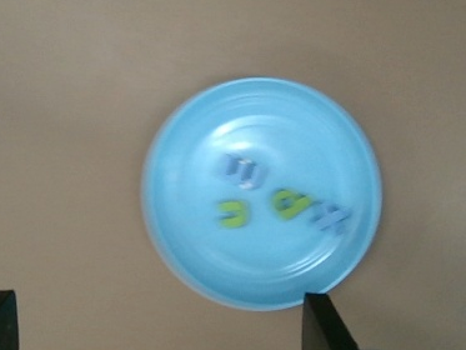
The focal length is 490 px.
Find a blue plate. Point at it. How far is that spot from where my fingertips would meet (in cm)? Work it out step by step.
Where the fingertips would meet: at (159, 319), depth ≈ 16.4 cm
Blue plate: at (262, 181), depth ≈ 43.4 cm
Ahead = object depth − fingertip depth = 43.4 − 16.4 = 27.0 cm
Right of the fingertips ≈ 7.5 cm
Down from the fingertips ≈ -2.2 cm
Distance = √(ahead² + right² + down²) = √(27.0² + 7.5² + (-2.2)²) = 28.1 cm
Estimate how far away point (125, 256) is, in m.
0.463
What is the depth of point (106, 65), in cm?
46.8
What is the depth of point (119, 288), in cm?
46.4
